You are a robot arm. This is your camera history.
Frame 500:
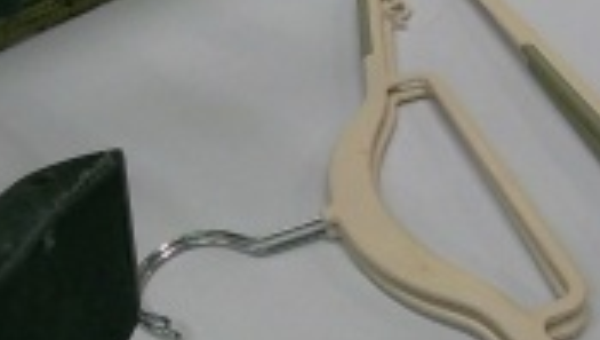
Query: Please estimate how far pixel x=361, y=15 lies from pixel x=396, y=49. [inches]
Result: 1.6
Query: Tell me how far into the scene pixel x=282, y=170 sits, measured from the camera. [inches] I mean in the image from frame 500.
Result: 13.0
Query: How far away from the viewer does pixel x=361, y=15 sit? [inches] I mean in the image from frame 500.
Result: 16.4
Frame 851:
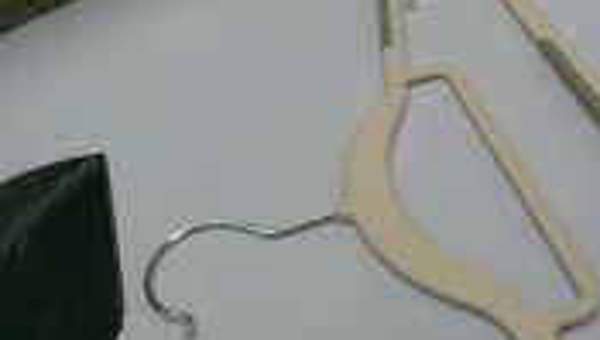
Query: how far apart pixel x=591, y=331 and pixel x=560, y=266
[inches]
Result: 1.1
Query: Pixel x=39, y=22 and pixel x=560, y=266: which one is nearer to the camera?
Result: pixel x=560, y=266
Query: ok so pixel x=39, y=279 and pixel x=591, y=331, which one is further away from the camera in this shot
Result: pixel x=591, y=331
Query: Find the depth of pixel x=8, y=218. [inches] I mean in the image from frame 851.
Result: 3.1
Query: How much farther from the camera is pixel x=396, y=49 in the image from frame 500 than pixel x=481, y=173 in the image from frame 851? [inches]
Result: 3.6
